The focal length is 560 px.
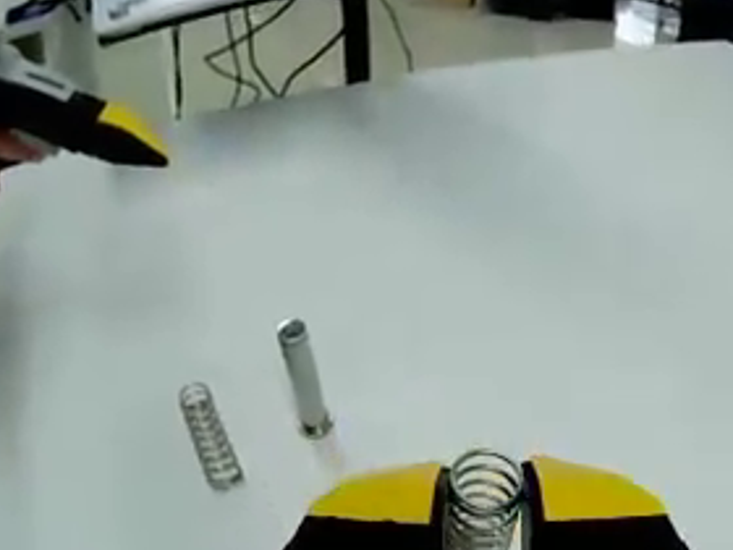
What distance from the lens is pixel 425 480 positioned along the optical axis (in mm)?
100

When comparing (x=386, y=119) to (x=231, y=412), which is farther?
(x=386, y=119)

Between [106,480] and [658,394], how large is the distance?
0.851ft

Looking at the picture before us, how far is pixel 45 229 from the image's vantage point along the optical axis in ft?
1.306

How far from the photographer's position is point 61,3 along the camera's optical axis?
173.5cm

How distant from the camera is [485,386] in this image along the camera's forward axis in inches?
10.01

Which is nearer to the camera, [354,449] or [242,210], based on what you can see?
[354,449]

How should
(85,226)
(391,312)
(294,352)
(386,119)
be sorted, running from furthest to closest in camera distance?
(386,119) → (85,226) → (391,312) → (294,352)

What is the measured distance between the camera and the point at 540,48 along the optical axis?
141.71 inches

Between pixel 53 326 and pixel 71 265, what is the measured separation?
0.064 m

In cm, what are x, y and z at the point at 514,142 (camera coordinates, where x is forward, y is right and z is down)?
(47.9, 13.3, -12.0)

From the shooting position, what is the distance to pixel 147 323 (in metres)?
0.304

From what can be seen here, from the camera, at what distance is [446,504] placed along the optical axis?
10.3 cm

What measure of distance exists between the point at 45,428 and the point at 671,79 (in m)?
0.799

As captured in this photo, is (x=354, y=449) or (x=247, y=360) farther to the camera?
(x=247, y=360)

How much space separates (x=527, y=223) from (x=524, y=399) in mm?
159

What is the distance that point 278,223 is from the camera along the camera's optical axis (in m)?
0.386

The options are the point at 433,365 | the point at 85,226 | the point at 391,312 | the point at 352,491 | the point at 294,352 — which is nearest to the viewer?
the point at 352,491

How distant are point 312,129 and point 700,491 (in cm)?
45.2

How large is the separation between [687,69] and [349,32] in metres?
0.521

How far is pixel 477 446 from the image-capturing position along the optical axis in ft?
0.744

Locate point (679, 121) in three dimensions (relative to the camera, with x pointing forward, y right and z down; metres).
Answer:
(0.524, 0.341, -0.167)

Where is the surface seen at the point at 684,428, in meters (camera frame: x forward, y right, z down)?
(0.216, 0.141, 0.074)
